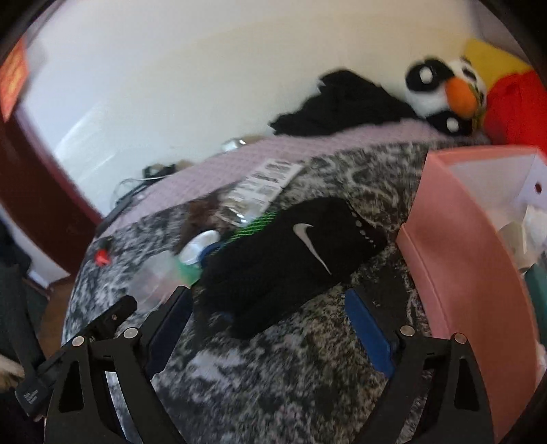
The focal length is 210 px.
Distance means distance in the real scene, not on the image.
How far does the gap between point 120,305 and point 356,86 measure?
0.612 m

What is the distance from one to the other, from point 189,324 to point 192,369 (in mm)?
61

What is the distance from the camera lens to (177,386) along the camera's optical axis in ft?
0.615

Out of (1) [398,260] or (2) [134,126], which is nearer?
(1) [398,260]

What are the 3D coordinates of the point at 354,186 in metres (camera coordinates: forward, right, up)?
(0.302, 0.133, 0.071)

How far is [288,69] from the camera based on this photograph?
1.341 feet

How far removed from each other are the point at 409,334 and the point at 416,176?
31.9 centimetres

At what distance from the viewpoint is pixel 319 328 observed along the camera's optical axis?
199mm

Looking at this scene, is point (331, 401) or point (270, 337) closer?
point (331, 401)

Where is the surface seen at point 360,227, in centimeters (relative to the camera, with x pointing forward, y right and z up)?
(22.3, 10.4, 0.5)

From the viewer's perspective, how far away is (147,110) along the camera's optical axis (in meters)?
0.444

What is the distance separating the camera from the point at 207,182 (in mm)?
435

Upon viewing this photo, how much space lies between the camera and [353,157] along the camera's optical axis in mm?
346

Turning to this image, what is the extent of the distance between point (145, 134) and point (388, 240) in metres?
0.655

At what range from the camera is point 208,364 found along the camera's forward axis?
20.1 cm

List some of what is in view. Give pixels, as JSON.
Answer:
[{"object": "pink box", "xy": [471, 246]}, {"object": "red cushion", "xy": [516, 106]}, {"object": "penguin plush", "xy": [448, 93]}]

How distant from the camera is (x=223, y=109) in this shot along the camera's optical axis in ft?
1.586

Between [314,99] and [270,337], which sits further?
[314,99]
